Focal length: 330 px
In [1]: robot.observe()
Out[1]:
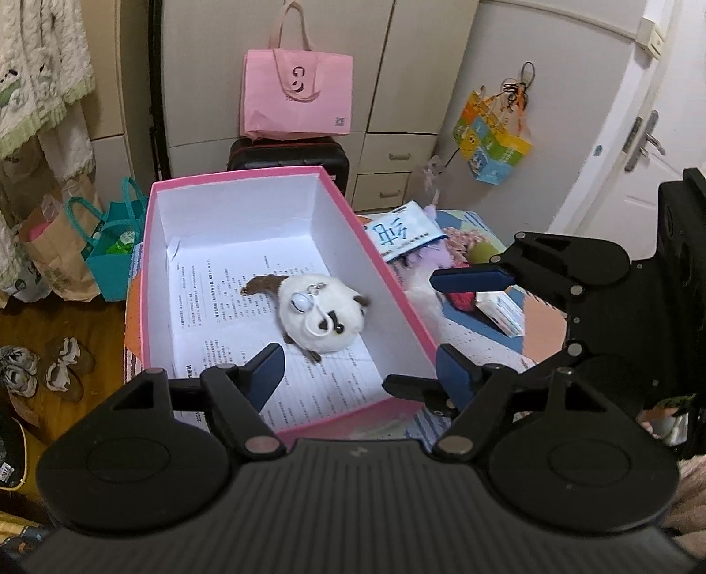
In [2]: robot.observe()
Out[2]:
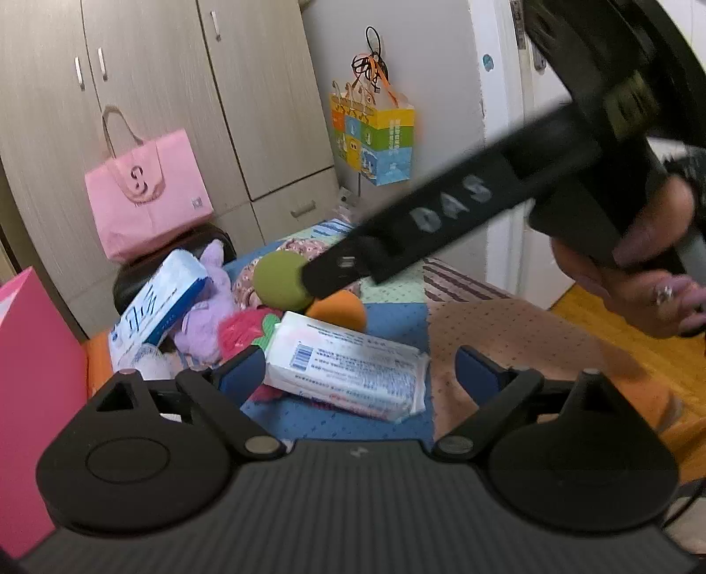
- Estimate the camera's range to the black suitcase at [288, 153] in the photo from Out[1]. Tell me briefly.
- Roughly 888 mm from the viewpoint.
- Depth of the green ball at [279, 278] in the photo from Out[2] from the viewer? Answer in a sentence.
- That's 204 mm.
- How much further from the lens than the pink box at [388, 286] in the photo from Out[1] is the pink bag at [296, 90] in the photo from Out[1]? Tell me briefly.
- Something like 536 mm.
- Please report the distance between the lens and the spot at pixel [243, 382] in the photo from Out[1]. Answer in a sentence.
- It's roughly 109 mm from the lens.
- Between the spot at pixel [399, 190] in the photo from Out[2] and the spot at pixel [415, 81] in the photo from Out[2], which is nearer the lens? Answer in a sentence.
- The spot at pixel [415, 81] in the photo from Out[2] is in front.
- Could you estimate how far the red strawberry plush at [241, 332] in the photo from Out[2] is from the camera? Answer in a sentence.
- The camera is 188 mm from the red strawberry plush at [241, 332] in the photo from Out[2].
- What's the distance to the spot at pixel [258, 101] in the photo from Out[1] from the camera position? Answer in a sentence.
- Its depth is about 792 mm.
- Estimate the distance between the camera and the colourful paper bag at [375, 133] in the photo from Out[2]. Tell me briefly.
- Roughly 726 mm.
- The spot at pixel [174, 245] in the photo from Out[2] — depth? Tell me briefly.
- Maybe 765 mm.
